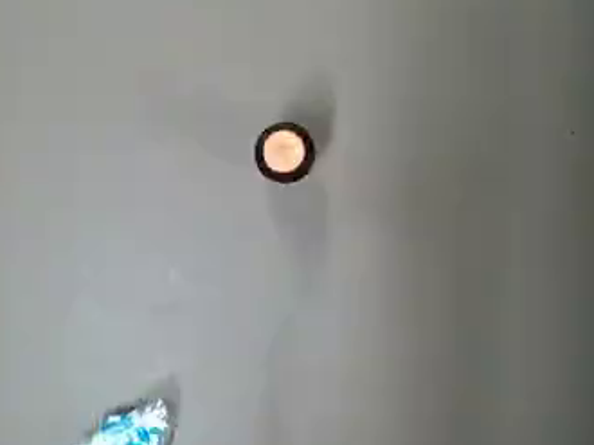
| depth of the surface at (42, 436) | 60.5 cm. |
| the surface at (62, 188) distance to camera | 59.0 cm. |
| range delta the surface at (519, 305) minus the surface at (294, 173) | 9.0 cm. |
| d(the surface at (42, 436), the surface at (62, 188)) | 22.5 cm. |
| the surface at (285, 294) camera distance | 59.7 cm. |
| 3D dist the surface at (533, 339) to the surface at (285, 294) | 21.4 cm. |
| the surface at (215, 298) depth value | 59.7 cm. |
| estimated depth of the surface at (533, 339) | 60.0 cm. |
